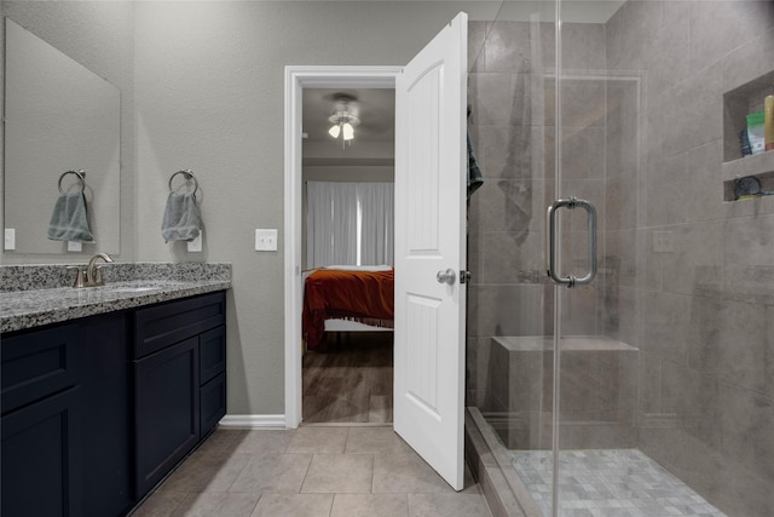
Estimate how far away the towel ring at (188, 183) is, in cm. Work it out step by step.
Opposite edges: (167, 183), (198, 183)
Physical size: about 17.7 cm
Apparent size = 198 - 167 = 31 px
Focal length: about 380 px
Distance = focal length * physical size / apparent size = 380 * 17.7 / 31 = 217.0 cm
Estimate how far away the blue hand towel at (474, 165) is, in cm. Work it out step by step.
Opposite edges: (468, 132), (468, 199)
Physical size: about 32.0 cm
Apparent size = 199 - 132 = 67 px
Distance = focal length * physical size / apparent size = 380 * 32.0 / 67 = 181.5 cm
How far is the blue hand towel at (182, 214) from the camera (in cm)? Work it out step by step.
Opposite edges: (182, 192), (182, 241)
Physical size: about 27.3 cm
Apparent size = 241 - 192 = 49 px
Distance = focal length * physical size / apparent size = 380 * 27.3 / 49 = 211.7 cm
